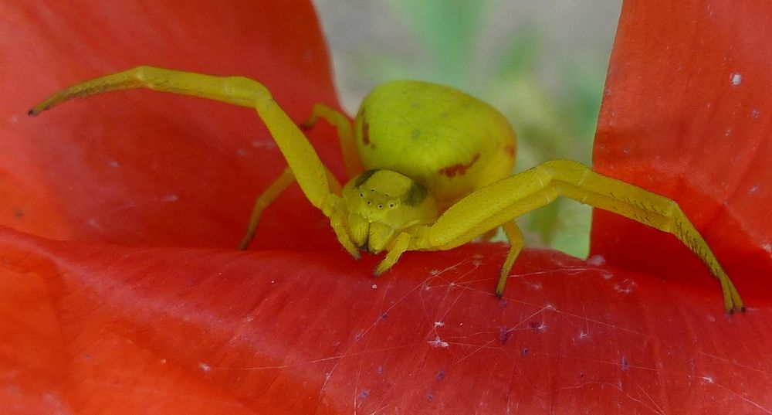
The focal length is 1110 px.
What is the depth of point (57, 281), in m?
0.029
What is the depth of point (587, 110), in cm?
4.4
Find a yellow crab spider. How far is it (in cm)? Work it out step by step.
Pixel: (418, 169)
Opposite edges: (56, 93), (737, 294)
Apparent span = √((737 − 56)² + (294 − 93)²) = 710 px
Real span ≈ 2.4 cm
Distance = focal length × real span / apparent span = 1110 × 2.4 / 710 = 3.8 cm
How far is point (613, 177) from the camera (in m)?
0.034
